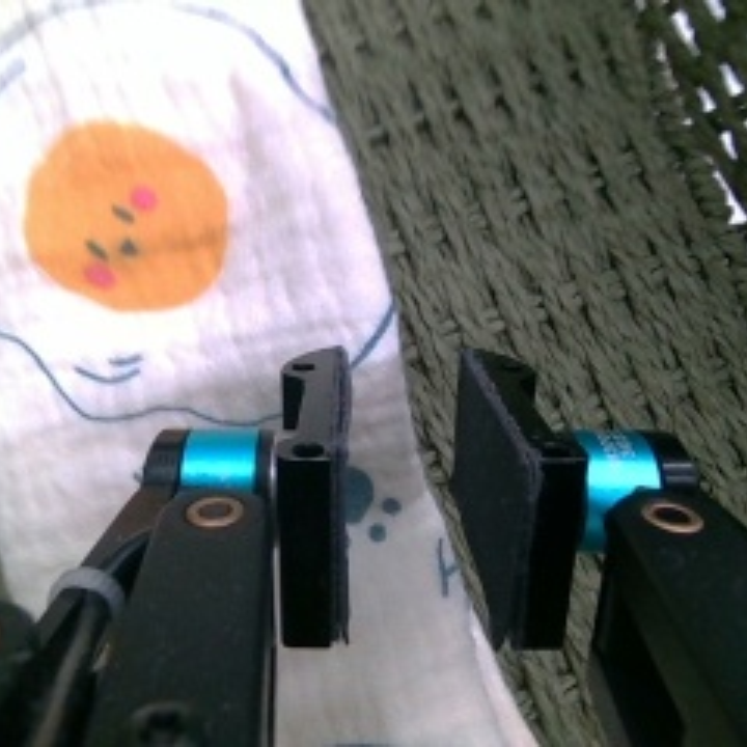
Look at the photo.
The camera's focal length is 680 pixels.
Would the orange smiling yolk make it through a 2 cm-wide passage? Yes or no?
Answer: no
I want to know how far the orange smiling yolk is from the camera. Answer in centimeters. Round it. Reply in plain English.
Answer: Looking through the camera, the orange smiling yolk is about 14 cm away.
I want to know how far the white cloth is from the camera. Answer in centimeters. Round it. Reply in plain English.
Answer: Relative to the camera, the white cloth sits at a depth of 14 cm.
